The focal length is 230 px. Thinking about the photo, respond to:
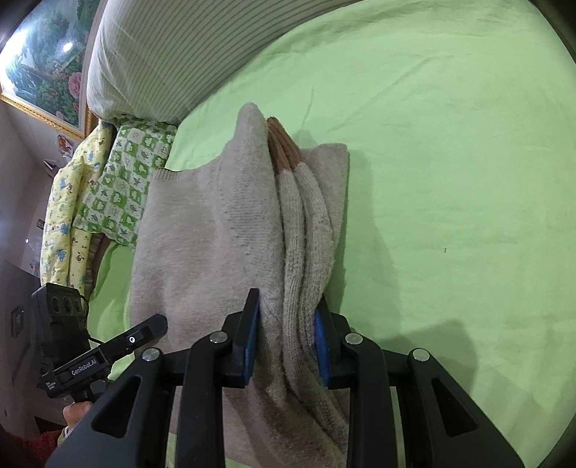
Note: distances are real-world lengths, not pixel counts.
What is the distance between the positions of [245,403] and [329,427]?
0.141 ft

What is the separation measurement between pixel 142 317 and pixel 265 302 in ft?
0.381

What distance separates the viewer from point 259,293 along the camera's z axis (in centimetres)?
10.3

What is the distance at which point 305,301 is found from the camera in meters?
0.098

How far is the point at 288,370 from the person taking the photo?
87mm

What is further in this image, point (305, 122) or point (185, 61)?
point (185, 61)

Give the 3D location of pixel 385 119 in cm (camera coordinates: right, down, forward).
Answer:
(7.2, -8.5, 14.2)

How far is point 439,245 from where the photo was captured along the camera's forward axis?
103mm

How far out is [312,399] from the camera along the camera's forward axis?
3.32 inches

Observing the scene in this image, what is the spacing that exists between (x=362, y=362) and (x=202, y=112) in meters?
0.430

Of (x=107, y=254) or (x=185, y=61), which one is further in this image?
(x=107, y=254)

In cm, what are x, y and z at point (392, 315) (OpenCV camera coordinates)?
(5.7, 4.4, 10.9)

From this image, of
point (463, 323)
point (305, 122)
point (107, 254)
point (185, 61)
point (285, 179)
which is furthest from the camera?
point (107, 254)

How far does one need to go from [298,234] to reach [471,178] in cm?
10.8

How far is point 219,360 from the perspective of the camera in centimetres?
6.7

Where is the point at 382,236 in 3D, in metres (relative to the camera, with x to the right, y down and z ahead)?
(0.056, 0.001, 0.126)

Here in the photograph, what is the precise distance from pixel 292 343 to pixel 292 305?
0.056 feet

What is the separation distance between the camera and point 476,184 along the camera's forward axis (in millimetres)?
95

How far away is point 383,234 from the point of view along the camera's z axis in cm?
12.6

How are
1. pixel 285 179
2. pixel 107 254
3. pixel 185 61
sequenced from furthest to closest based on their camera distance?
1. pixel 107 254
2. pixel 185 61
3. pixel 285 179

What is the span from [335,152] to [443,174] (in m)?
0.074

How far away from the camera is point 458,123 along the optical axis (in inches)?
4.14

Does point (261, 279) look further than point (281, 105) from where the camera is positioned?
No
